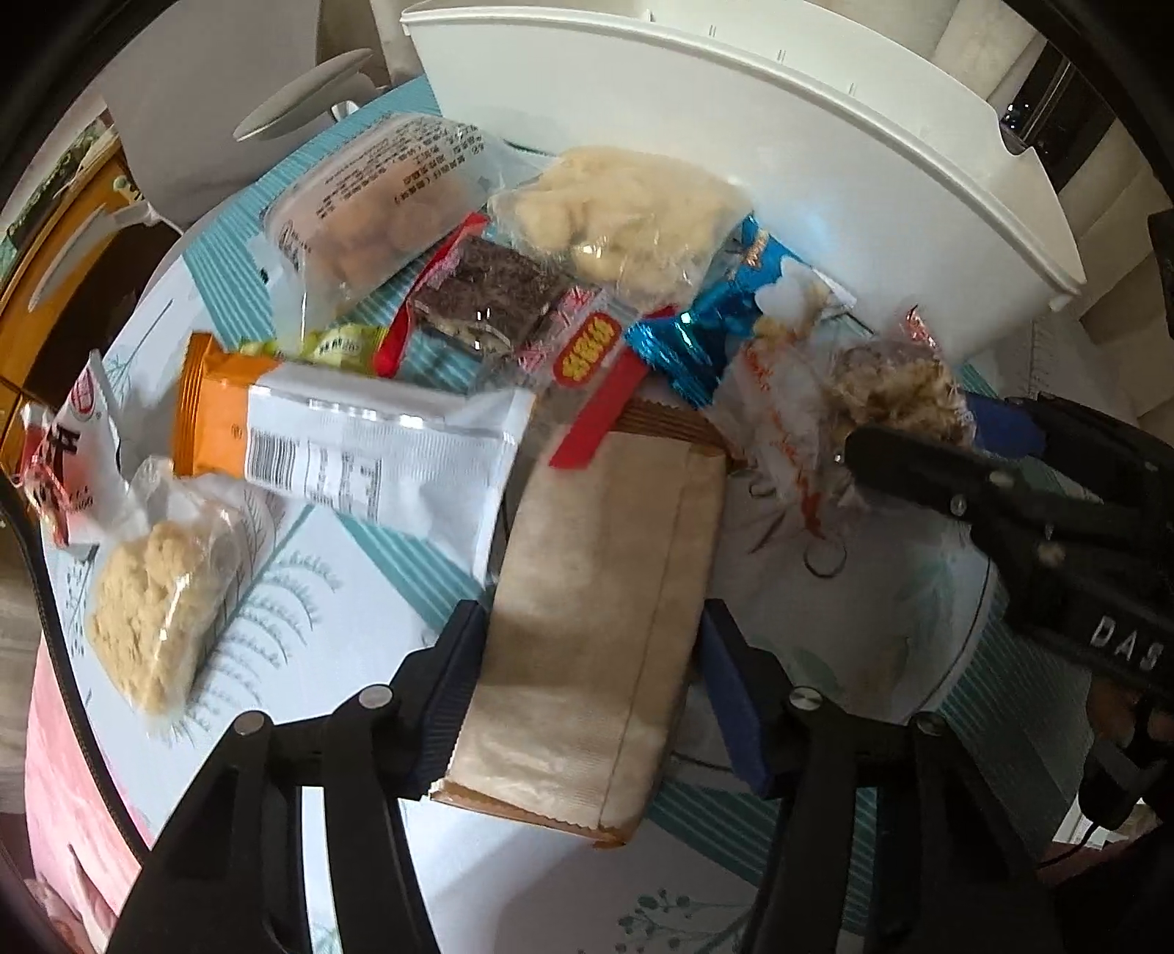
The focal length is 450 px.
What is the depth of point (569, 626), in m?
0.108
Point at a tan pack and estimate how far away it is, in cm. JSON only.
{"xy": [602, 624], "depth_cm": 10.8}
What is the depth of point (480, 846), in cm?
11.1
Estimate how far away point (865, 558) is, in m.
0.128
